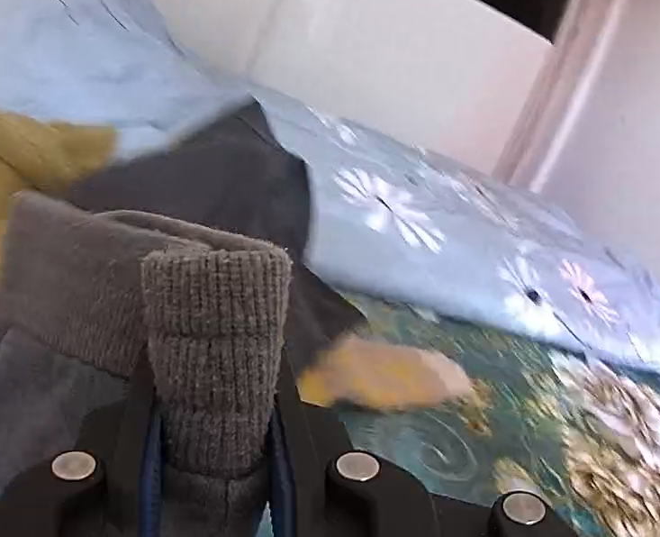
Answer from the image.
Looking at this photo, what's the depth of the rolled light-blue floral quilt at pixel (x=48, y=33)? Tell me briefly. If something is missing from the image, reply "missing".

65.0 cm, roughly.

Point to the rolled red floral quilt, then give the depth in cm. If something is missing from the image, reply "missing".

missing

